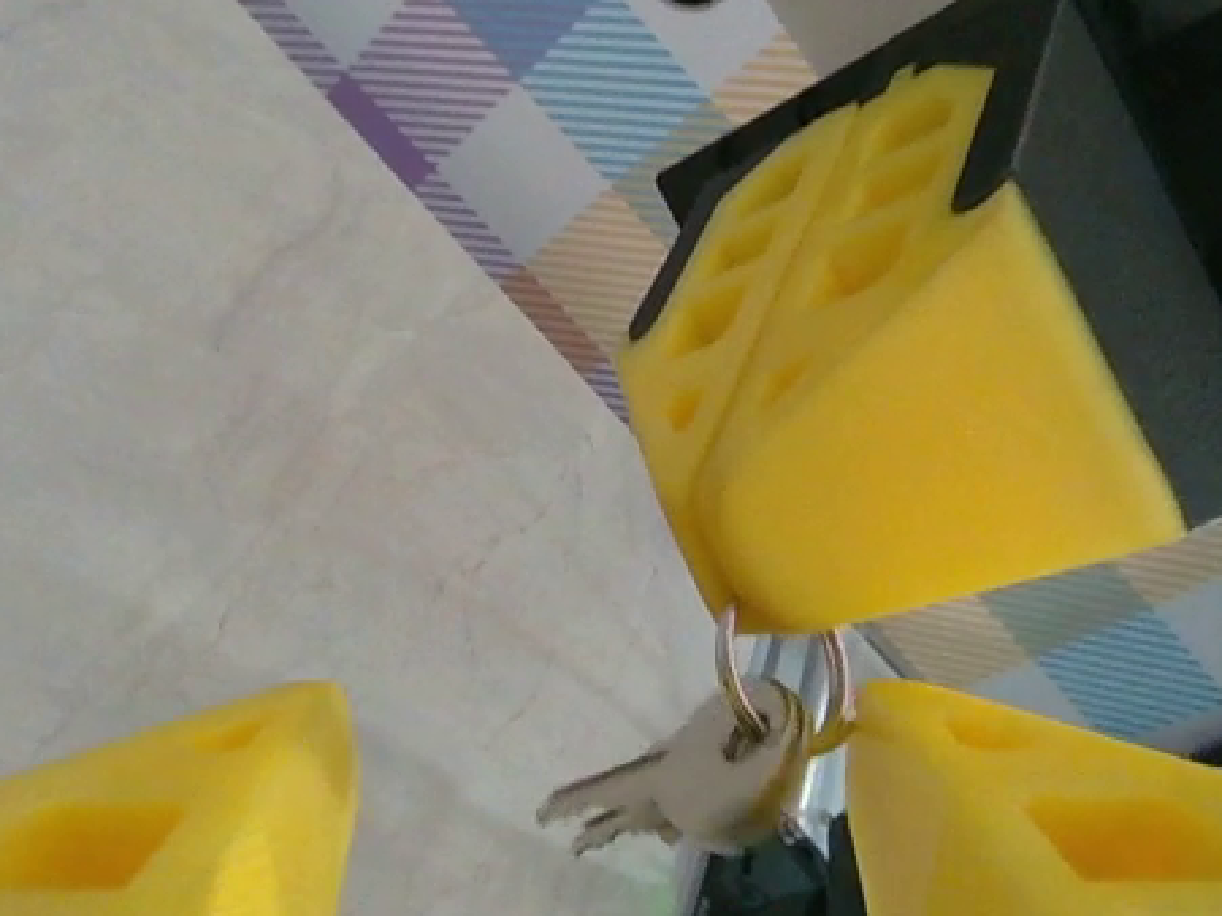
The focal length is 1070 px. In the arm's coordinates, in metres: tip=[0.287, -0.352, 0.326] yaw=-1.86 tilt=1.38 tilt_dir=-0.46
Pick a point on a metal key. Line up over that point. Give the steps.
Metal key: pixel (719, 784)
Spot straight below the gripper: (600, 736)
Offset right in the picture ~ 0.007 m
Offset up in the picture ~ -0.004 m
Picture right, in the arm's axes = (cos(yaw), sin(yaw)) = (cos(-1.86), sin(-1.86)) = (-0.285, -0.958)
Picture up, in the arm's axes = (-sin(yaw), cos(yaw)) = (0.958, -0.285)
Move = offset right * picture right + offset up * picture up = 0.007 * (-0.285, -0.958) + (-0.004) * (0.958, -0.285) = (-0.006, -0.006) m
Target = tip + move = (0.287, -0.352) + (-0.006, -0.006) = (0.281, -0.358) m
Length of the move = sqrt((-0.006)**2 + (-0.006)**2) = 0.008 m
Lined up before the move (within 0.02 m)? 0.008 < 0.02, so yes
